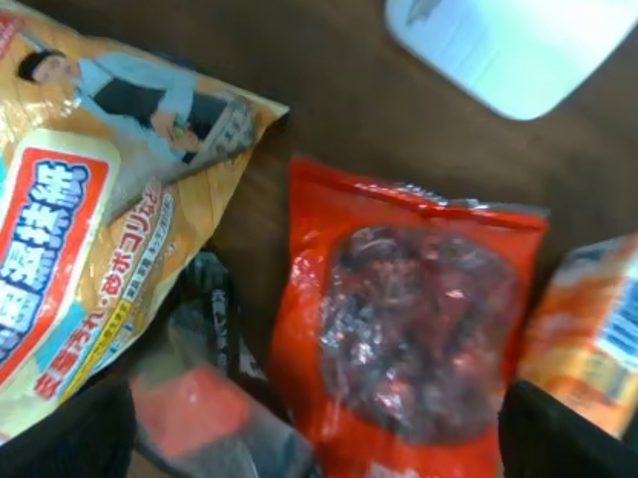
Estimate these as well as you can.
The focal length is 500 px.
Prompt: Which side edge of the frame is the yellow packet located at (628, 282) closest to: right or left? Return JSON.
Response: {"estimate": "right"}

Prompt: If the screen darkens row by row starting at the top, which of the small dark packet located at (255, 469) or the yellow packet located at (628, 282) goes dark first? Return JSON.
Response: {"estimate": "the yellow packet"}

